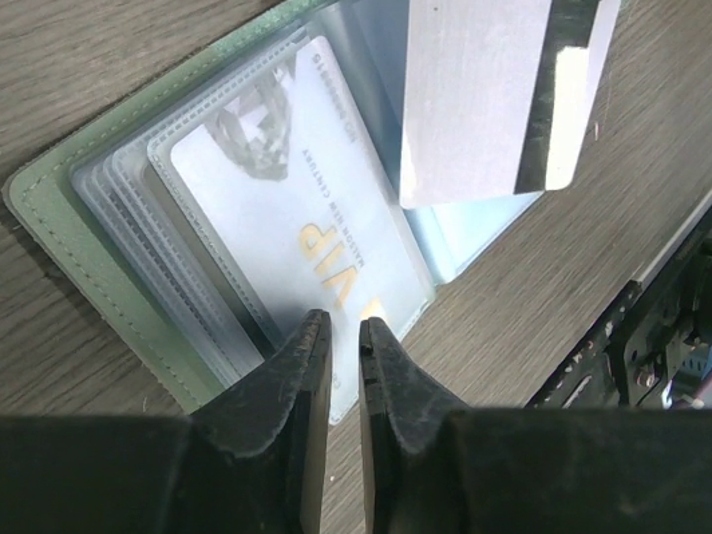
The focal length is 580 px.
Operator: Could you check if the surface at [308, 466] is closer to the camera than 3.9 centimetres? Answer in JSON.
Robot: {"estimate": false}
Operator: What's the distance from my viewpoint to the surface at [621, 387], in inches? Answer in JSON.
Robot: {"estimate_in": 12.8}
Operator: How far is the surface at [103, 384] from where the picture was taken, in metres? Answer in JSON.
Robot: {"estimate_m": 0.136}
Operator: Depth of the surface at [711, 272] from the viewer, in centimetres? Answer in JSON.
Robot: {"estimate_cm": 34.5}
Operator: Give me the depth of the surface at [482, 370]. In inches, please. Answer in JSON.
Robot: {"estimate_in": 9.5}
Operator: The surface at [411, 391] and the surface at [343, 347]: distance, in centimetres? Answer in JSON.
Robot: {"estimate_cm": 7.1}
